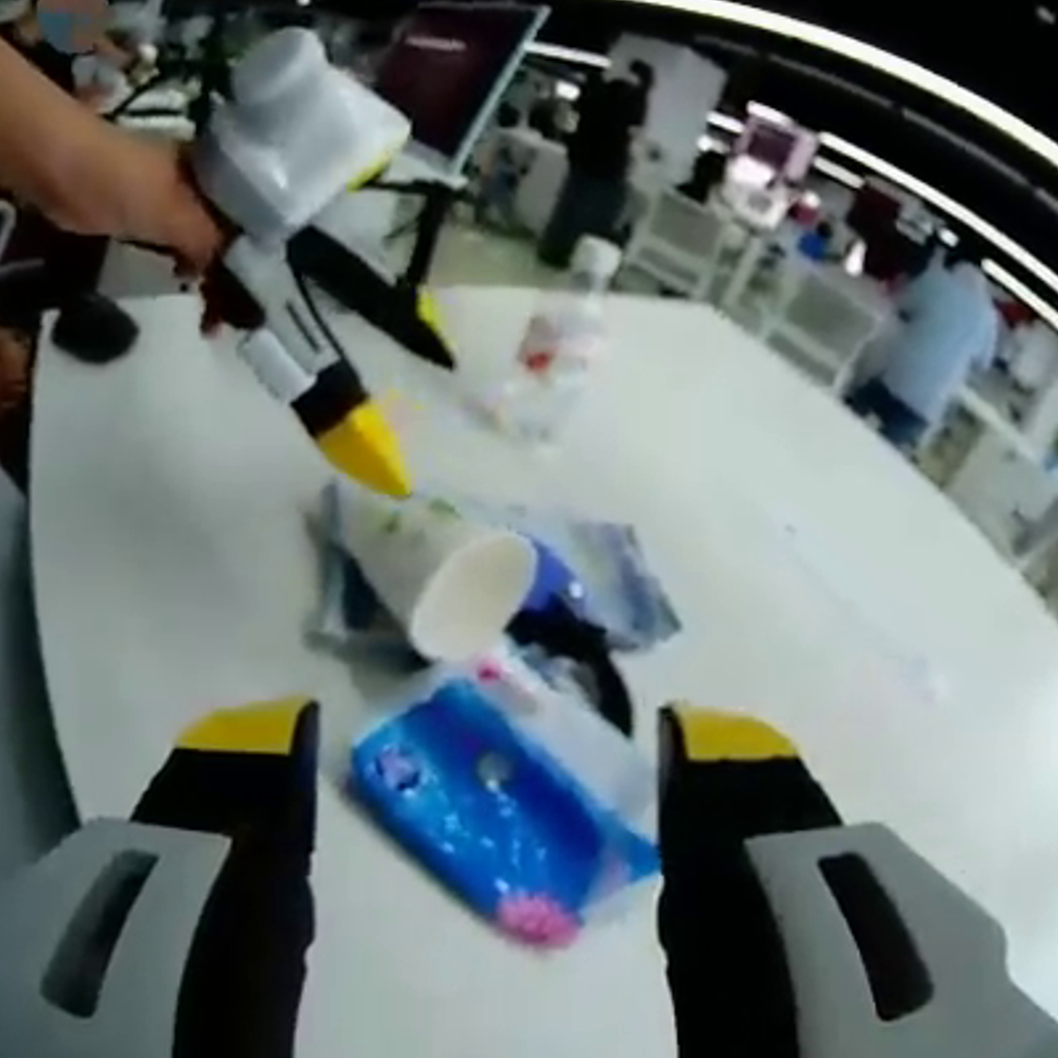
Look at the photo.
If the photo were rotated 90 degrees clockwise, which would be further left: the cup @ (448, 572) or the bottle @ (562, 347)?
the cup

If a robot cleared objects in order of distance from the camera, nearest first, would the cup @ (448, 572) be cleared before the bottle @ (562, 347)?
yes

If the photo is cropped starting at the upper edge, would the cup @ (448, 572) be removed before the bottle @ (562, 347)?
no

